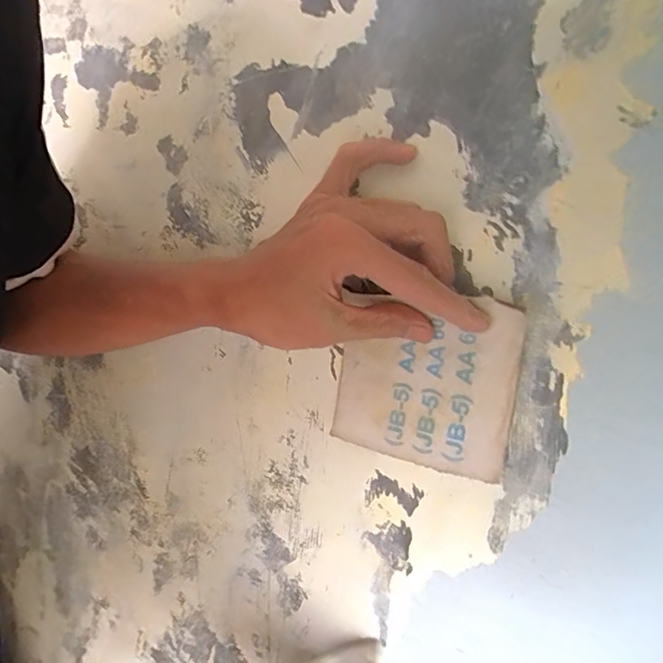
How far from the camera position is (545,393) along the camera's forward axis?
0.739 ft

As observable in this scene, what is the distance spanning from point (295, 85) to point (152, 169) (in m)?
0.128

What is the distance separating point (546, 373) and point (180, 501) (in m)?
0.286

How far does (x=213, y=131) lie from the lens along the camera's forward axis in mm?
291

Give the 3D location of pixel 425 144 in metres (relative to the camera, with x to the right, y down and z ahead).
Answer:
(0.051, -0.102, 0.234)

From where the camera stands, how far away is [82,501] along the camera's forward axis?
39.6 centimetres

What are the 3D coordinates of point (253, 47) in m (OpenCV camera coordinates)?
(-0.049, -0.179, 0.271)

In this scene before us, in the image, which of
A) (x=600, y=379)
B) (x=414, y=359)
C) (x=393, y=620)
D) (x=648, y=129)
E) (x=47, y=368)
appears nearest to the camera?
(x=648, y=129)

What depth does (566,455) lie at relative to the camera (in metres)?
0.225

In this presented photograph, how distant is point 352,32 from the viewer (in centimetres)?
24.4

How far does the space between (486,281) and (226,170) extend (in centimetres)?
18.5

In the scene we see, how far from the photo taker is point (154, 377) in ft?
1.120

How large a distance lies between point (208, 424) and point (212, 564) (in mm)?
114

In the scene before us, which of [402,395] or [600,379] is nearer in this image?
[600,379]

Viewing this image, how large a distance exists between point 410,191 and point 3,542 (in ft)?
1.770

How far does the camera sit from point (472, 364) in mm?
234

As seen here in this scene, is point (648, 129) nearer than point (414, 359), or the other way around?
point (648, 129)

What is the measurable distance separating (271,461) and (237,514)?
0.056 meters

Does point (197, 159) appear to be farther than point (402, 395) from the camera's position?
Yes

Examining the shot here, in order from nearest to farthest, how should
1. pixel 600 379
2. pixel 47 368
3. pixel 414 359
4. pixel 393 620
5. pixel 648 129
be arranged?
pixel 648 129, pixel 600 379, pixel 414 359, pixel 393 620, pixel 47 368

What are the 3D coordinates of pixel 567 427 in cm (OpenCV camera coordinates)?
(12.3, 5.0, 22.3)

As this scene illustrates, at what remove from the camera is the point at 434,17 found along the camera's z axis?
0.222 meters

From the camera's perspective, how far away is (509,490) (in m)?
0.238
